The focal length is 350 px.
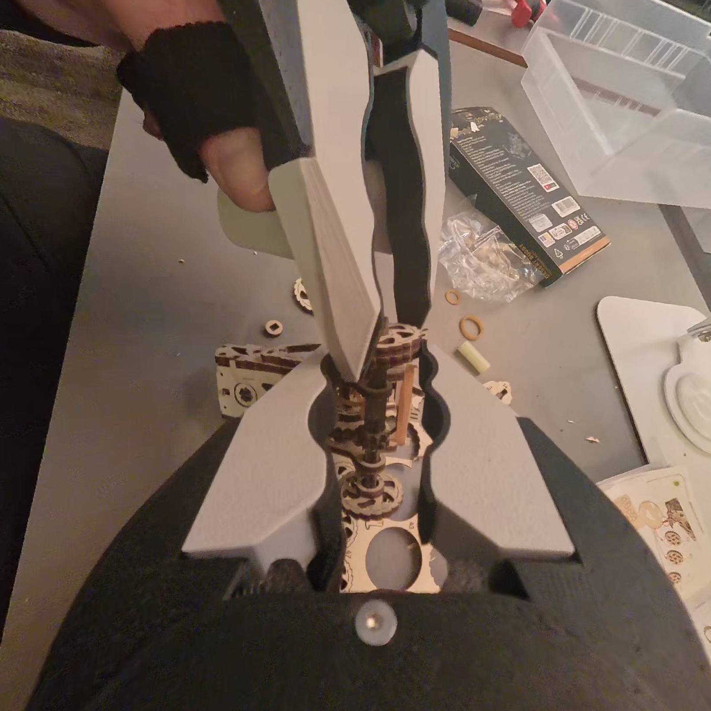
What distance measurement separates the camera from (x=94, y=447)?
17.8 cm

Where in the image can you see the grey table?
[150, 322]

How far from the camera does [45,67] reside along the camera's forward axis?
1.146 metres

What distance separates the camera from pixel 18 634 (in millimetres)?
143

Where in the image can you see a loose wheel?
(301, 295)

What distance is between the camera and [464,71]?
42.9cm

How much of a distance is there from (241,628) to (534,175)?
0.402 metres

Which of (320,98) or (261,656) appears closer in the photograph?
(261,656)

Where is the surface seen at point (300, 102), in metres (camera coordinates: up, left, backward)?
(0.055, 0.012, -0.082)

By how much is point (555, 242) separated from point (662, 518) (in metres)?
0.229

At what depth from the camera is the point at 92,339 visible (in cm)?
20.0

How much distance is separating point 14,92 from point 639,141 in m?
1.494

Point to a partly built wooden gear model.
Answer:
(371, 449)

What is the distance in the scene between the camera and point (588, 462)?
24.7cm

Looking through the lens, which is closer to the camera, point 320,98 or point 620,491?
point 320,98

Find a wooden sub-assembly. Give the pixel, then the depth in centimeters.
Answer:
(255, 377), 17.1 centimeters

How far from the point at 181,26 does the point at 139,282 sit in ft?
0.518

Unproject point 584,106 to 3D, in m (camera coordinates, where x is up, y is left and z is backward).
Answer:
(0.257, -0.240, -0.367)

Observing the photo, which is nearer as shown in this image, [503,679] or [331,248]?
[503,679]

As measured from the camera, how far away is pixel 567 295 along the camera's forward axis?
317 millimetres

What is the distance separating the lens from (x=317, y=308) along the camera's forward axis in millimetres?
109
